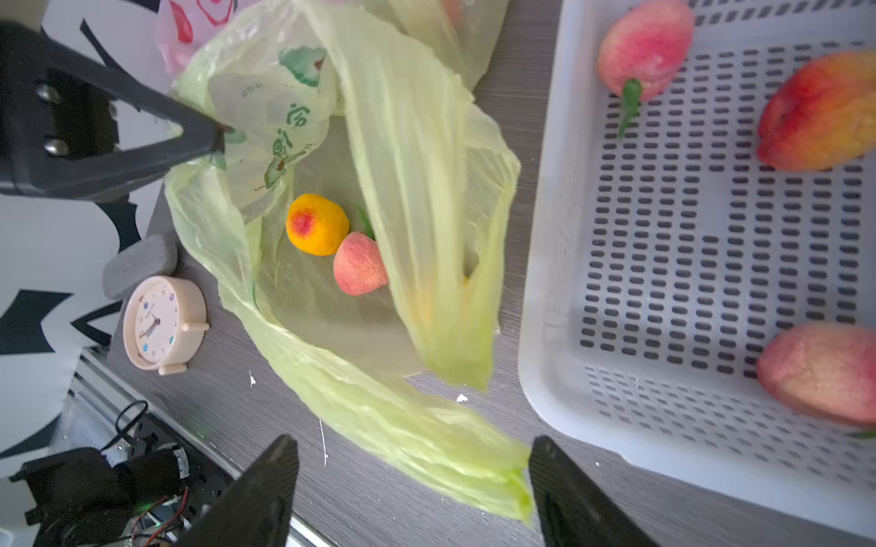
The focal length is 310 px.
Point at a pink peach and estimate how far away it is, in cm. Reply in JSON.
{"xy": [361, 263], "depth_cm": 28.6}
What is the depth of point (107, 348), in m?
0.564
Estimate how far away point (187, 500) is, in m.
0.392
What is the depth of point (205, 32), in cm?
47.4
